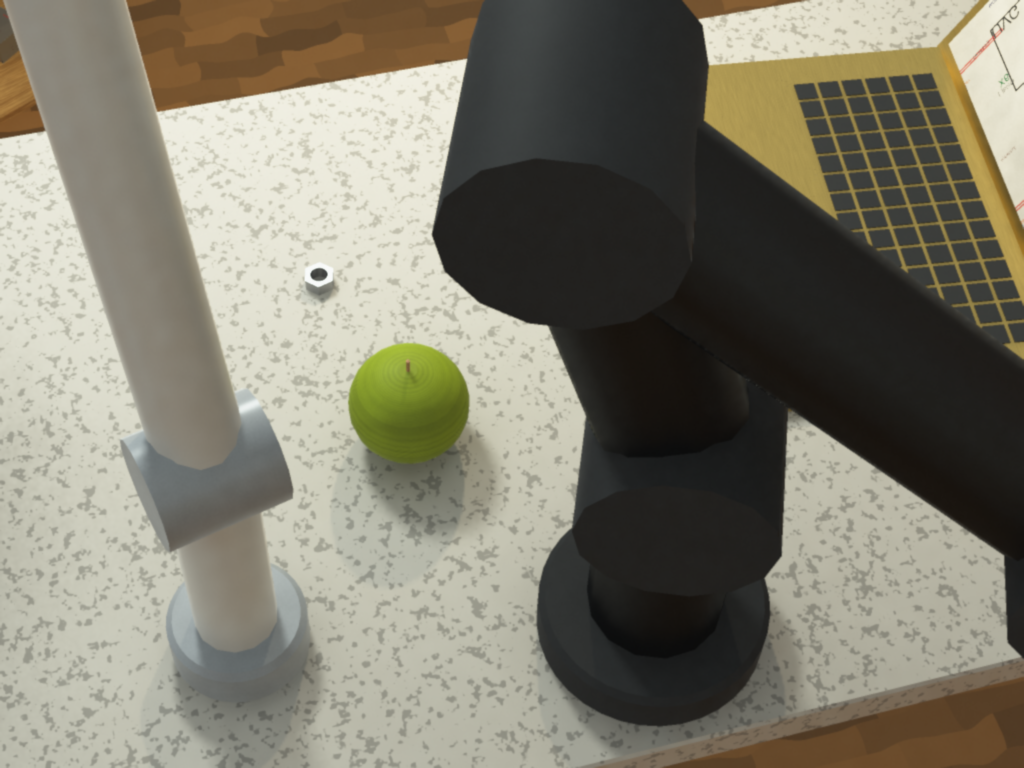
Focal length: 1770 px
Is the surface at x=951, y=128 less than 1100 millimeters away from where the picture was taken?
No
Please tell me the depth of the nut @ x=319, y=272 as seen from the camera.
Approx. 1260 millimeters
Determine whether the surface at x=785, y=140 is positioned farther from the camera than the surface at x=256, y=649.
Yes
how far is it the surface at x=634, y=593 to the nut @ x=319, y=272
Approx. 384 millimeters
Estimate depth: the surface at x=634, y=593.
Approx. 1004 millimeters
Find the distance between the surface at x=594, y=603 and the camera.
Approx. 1056 millimeters
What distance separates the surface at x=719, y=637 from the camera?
Approx. 1066 millimeters
